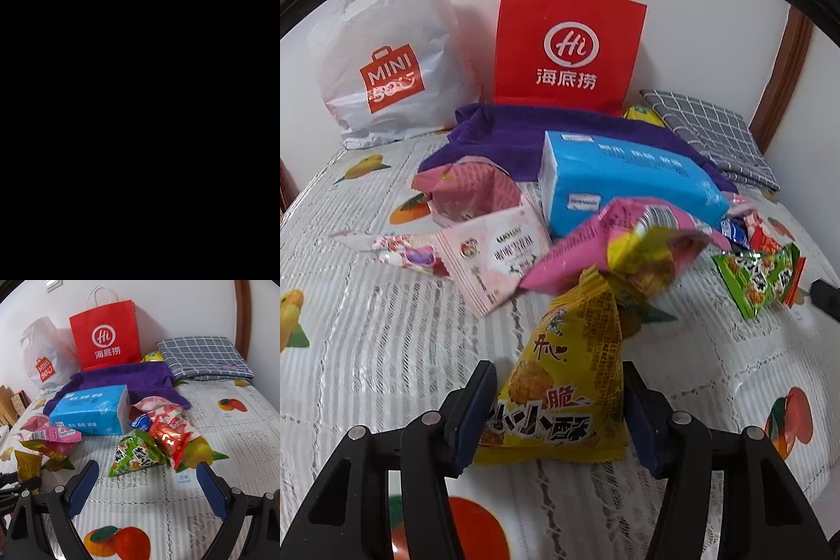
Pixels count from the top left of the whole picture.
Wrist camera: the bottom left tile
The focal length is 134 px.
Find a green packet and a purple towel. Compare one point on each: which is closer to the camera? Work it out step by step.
Green packet: pixel (135, 454), depth ≈ 16.1 cm
Purple towel: pixel (127, 378), depth ≈ 40.9 cm
Compare the depths: 16.1 < 40.9
Closer: green packet
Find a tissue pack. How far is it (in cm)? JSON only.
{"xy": [92, 410], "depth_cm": 20.6}
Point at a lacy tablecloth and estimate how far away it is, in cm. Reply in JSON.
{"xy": [242, 430], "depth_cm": 21.2}
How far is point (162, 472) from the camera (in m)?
0.174
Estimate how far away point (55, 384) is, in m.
0.437
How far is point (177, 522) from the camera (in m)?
0.123
